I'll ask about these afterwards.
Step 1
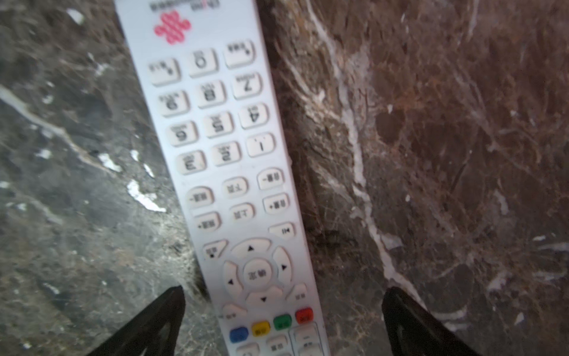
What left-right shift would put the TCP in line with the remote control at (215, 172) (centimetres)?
2.7 cm left.
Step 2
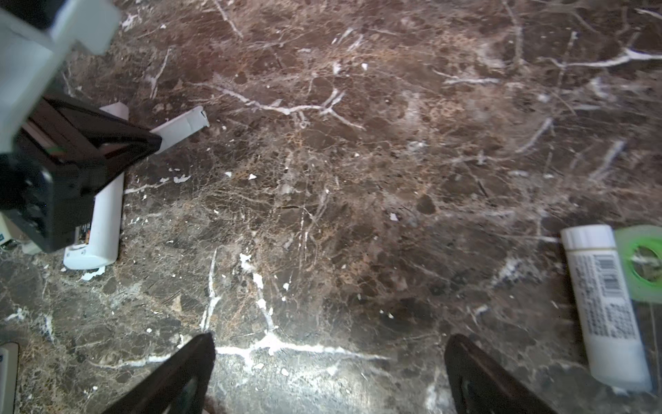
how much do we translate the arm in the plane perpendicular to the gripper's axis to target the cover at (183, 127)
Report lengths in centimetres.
14.7 cm left and 5.5 cm up.
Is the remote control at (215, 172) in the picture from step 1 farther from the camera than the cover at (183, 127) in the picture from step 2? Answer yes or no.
No.
